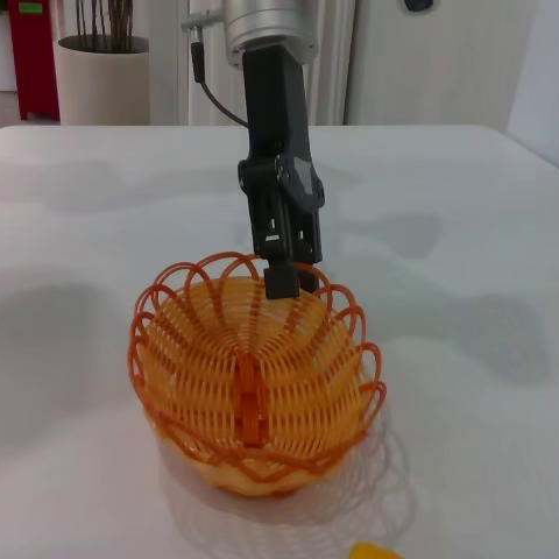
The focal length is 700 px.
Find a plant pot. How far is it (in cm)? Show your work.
Location: (103, 87)
Opposite edges: (57, 80), (148, 80)
Span in pixels = 148 − 57 = 91 px
Actual span ≈ 28.5 cm
Depth = focal length × actual span ÷ span in pixels = 700 × 28.5 ÷ 91 = 219.2 cm
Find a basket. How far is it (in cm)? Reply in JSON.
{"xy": [255, 384], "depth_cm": 39.6}
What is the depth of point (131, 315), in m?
0.46
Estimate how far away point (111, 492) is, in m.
0.33
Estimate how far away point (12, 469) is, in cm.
33.4
